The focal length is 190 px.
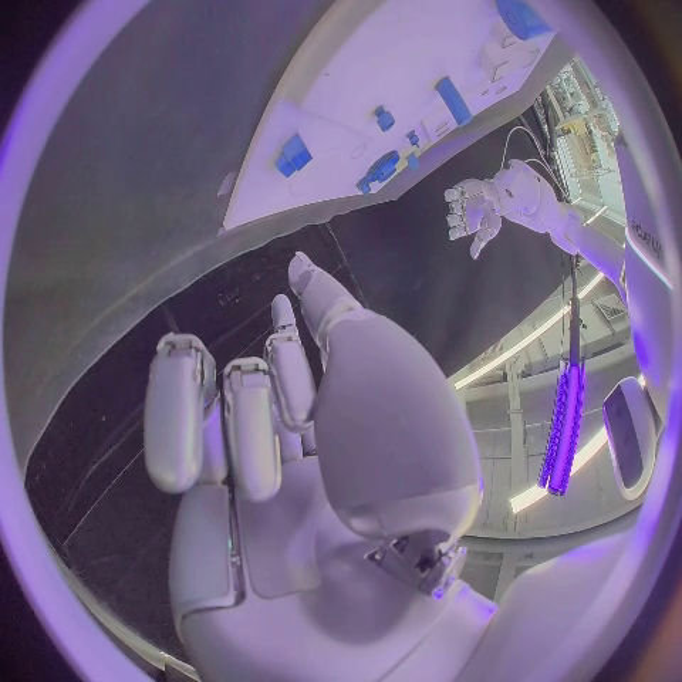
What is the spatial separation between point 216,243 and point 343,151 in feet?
0.519

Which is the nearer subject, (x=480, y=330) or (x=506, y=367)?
(x=480, y=330)

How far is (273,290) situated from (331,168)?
63.9cm

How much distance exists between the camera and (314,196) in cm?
23.9

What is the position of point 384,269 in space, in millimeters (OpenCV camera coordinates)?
(281, -324, 1038)

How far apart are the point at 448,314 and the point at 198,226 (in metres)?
1.263

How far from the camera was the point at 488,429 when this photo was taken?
6.766 ft

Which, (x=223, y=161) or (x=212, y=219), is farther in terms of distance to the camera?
(x=212, y=219)

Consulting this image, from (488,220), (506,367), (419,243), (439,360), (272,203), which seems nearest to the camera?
(272,203)

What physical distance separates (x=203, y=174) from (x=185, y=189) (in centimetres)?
1.5

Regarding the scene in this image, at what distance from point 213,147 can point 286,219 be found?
0.575 feet

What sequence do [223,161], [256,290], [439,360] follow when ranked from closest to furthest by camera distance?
[223,161], [256,290], [439,360]

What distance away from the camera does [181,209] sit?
0.097 meters

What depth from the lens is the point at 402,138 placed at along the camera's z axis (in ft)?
0.688

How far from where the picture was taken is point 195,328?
55.8 cm

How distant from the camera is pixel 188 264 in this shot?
157mm

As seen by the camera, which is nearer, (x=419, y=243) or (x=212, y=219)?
(x=212, y=219)

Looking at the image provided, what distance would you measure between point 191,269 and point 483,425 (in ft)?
10.453

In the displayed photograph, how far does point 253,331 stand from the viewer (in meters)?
0.711

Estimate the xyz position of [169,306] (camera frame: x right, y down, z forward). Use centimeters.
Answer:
(-54.6, -9.1, 48.9)

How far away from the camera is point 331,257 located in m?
1.013

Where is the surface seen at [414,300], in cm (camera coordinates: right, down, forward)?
(47.7, -19.3, 108.5)

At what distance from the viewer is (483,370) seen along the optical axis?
2.080 metres
